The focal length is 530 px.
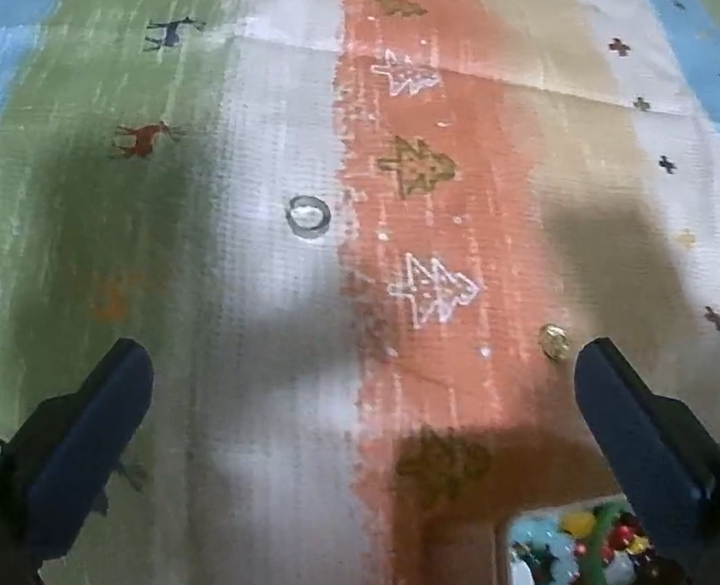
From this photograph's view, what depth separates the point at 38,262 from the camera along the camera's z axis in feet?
0.667

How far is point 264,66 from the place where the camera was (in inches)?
10.63

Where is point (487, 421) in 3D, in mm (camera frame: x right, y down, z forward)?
(56, 59, 226)

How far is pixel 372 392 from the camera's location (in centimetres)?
21.9

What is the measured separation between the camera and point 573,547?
0.663ft

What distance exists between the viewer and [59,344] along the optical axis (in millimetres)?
194

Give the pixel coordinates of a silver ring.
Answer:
(309,218)

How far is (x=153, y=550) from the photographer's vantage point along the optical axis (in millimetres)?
173

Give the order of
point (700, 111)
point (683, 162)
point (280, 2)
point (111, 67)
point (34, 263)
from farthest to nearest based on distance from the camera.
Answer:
point (700, 111) > point (683, 162) > point (280, 2) > point (111, 67) > point (34, 263)

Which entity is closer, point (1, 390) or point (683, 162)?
point (1, 390)

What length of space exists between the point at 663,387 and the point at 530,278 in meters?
0.100

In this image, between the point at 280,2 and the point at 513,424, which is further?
the point at 280,2

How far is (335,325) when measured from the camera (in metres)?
0.226

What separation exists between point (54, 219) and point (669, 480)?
0.801 ft

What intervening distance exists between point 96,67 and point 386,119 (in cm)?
16.8

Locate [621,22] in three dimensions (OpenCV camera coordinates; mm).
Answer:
(233, -228, 376)

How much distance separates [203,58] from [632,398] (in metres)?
0.269

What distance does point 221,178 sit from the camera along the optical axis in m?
0.239
